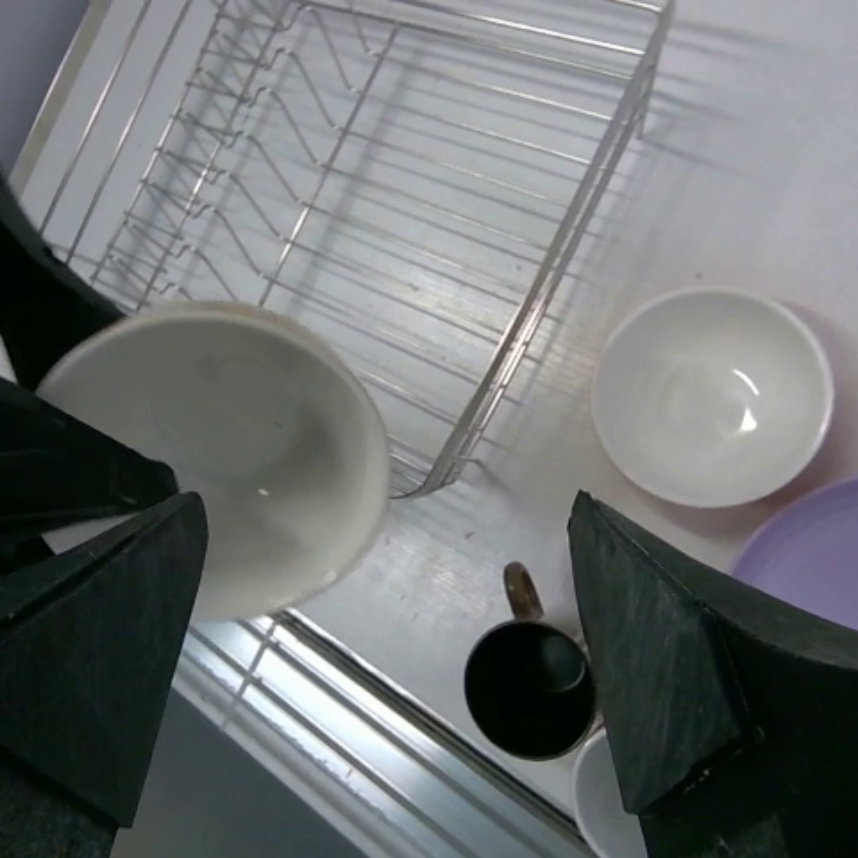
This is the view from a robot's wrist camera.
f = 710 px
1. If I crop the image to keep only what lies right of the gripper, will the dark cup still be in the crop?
yes
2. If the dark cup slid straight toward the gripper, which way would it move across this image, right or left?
left
